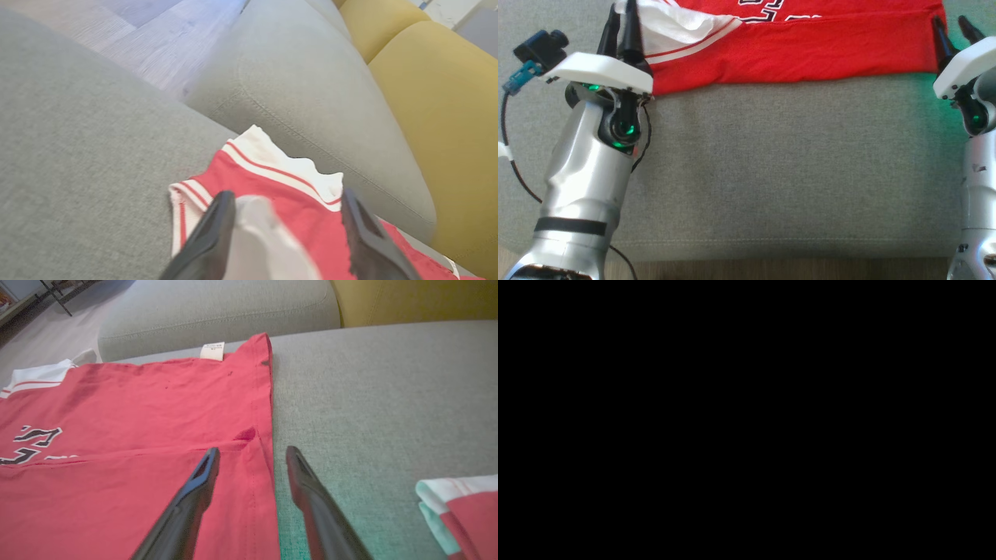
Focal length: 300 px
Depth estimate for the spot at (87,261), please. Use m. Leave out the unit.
0.141
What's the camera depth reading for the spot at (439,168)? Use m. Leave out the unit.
0.708
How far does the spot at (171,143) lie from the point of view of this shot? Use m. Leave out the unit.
0.237
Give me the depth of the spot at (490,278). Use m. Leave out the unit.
0.552
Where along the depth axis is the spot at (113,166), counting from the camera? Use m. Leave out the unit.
0.191
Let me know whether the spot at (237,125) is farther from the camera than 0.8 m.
nope
